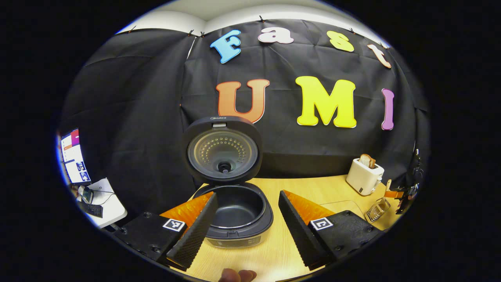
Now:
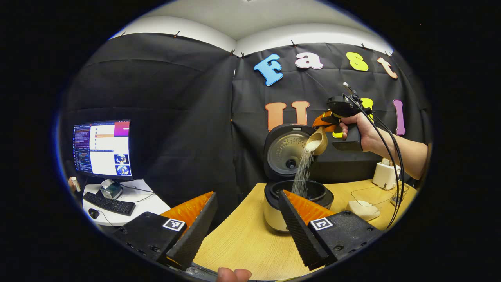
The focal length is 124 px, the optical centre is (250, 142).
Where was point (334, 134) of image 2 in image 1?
[299, 121]
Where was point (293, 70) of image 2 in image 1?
[255, 45]
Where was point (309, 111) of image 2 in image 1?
[268, 91]
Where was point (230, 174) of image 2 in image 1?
[183, 164]
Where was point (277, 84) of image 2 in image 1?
[233, 61]
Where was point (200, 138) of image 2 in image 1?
[147, 130]
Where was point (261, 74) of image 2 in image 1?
[217, 51]
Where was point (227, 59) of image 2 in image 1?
[183, 40]
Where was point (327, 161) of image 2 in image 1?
[288, 153]
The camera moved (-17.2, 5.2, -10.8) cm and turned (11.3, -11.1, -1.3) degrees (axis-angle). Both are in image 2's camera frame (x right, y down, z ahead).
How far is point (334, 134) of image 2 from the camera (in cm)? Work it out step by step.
In image 1: (299, 121)
Lens distortion: too large to triangulate
Depth: about 62.0 cm
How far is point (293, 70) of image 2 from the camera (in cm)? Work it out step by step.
In image 1: (255, 45)
Lens distortion: too large to triangulate
Depth: about 77.0 cm
